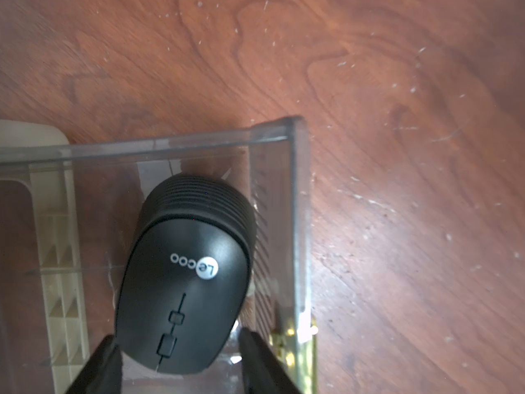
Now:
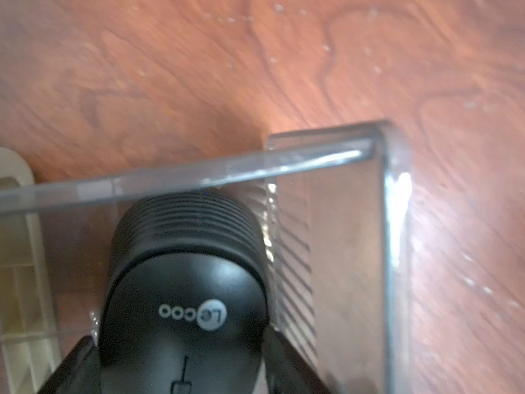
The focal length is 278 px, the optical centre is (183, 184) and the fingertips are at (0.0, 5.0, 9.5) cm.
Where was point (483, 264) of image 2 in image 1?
[366, 182]
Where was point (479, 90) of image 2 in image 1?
[346, 53]
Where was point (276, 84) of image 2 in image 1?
[203, 60]
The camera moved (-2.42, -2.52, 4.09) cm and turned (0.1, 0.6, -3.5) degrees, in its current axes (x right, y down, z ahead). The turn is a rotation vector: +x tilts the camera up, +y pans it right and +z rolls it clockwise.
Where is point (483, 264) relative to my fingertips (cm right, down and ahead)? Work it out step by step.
Match in image 1: (366, 182)
Lens distortion: small
Corrected for the turn = (366, 182) rotated by (-0.1, -0.6, 3.5) degrees = (362, 194)
Disparity in x = 362 - 483 = -121 px
Pixels from centre = 362 - 183 = 179 px
Depth = (focal length × move right - pixels from centre × move ahead) / disparity = (278 × (-2.42) - 179 × 4.09) / (-121) = (-672.76 - 732.11) / (-121) = -1404.87 / (-121) = 11.6 cm
Right of the camera ≈ 12.6 cm
Down from the camera ≈ 3.1 cm
From the fingertips = (right, down, depth) - fingertips = (12.6, 3.1, 11.6) - (0.0, 5.0, 9.5) = (12.6, -1.9, 2.1) cm
Between the fingers? no
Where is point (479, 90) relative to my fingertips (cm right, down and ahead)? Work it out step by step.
Match in image 1: (346, 53)
Lens distortion: small
Corrected for the turn = (346, 53) rotated by (-0.1, -0.6, 3.5) degrees = (350, 64)
Disparity in x = 350 - 479 = -129 px
Pixels from centre = 350 - 183 = 167 px
Depth = (focal length × move right - pixels from centre × move ahead) / disparity = (278 × (-2.42) - 167 × 4.09) / (-129) = (-672.76 - 683.03) / (-129) = -1355.79 / (-129) = 10.5 cm
Right of the camera ≈ 11.2 cm
Down from the camera ≈ -3.4 cm
From the fingertips = (right, down, depth) - fingertips = (11.2, -3.4, 10.5) - (0.0, 5.0, 9.5) = (11.2, -8.4, 1.0) cm
Between the fingers? no
